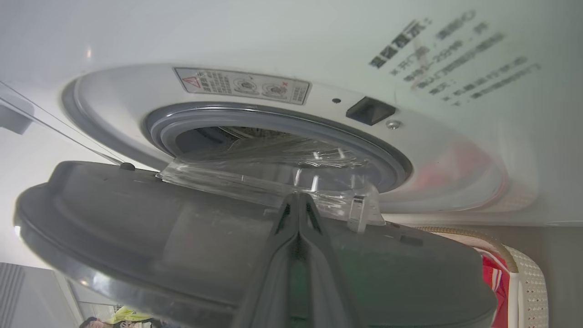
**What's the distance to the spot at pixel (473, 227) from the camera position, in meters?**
0.340 m

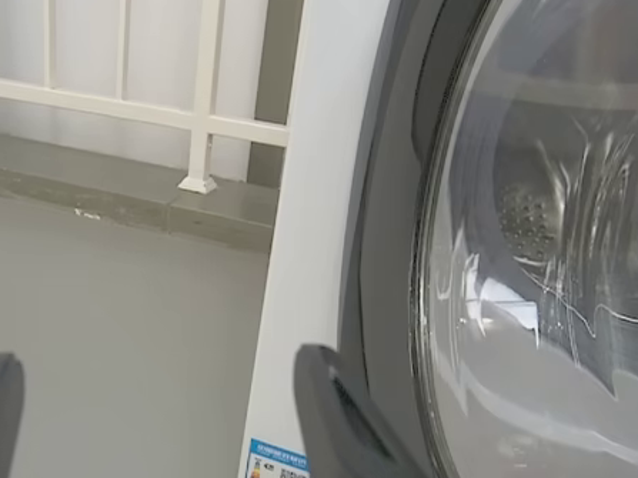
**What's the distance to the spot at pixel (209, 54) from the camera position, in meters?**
1.264 m

